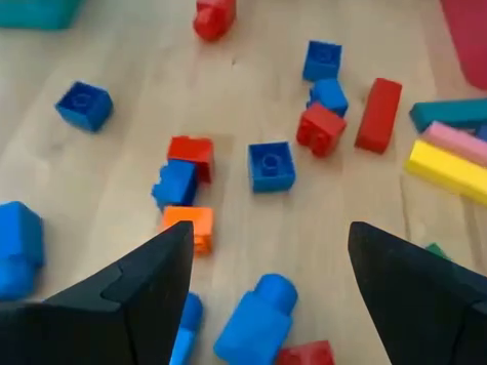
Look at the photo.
[request] Which way, right or left in the camera view, would the small blue block at pixel 323,53 need to slide to close the horizontal gap with the orange brick at pixel 202,217?
[reply] left
[request] Tap the orange brick at pixel 202,217 on its side farthest from the yellow bar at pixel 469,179. Does it scoot right or left as the camera sees it?
[reply] right
[request] If you traced a finger across the picture starting from its right side, would it hit the yellow bar after the small blue block at pixel 323,53?
[reply] no
[request] Could a small leftward step, from the camera's view, help line the gripper up with the blue square block at pixel 84,108?
[reply] yes
